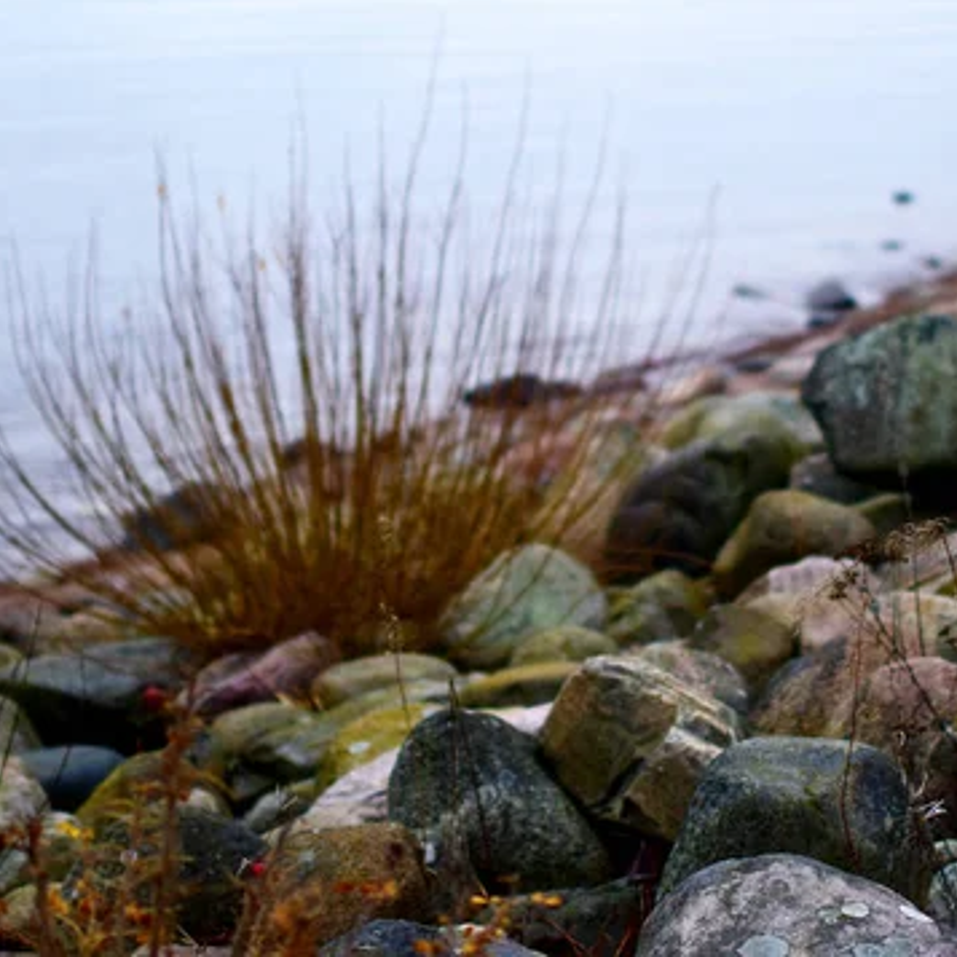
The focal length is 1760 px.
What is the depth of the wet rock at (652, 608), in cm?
626.6
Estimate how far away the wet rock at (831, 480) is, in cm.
706.8
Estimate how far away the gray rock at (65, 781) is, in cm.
518.4
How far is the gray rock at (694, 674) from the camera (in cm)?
452.3
